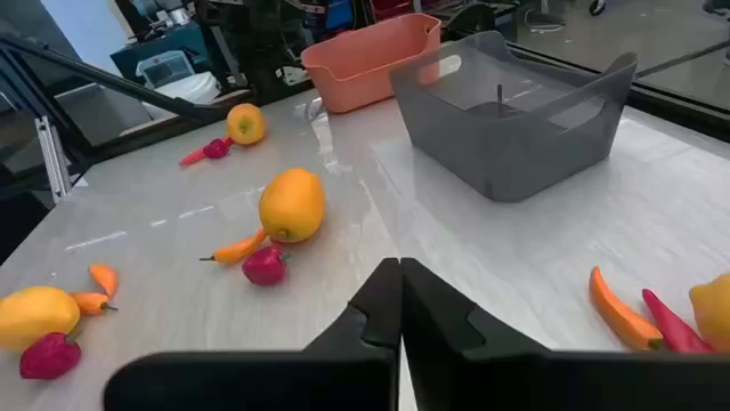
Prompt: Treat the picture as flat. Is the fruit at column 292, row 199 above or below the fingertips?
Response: Above

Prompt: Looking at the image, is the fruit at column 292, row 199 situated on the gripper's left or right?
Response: Left

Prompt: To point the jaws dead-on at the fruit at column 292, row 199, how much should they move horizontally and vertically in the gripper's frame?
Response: Left: 7.2 cm, down: 4.6 cm

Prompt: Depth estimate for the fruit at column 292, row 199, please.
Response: 30.9 cm

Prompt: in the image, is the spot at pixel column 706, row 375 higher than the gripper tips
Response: No

